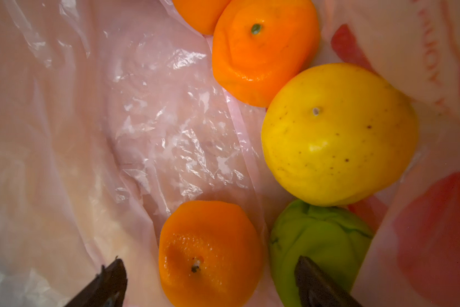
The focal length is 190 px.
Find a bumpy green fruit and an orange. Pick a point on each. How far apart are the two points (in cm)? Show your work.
Bumpy green fruit: pixel (324, 236), depth ≈ 10.3 cm
Orange: pixel (209, 259), depth ≈ 11.8 cm
Difference in the image plane ≈ 6.7 cm
Depth difference = 11.8 − 10.3 = 1.5 cm
Total distance = √(difference in the image plane² + depth difference²) = √(6.7² + 1.5²) = 6.9 cm
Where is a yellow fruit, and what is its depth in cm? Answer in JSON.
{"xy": [338, 132], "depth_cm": 8.9}
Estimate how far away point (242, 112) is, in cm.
16.6
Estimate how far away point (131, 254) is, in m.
0.179
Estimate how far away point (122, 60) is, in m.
0.191
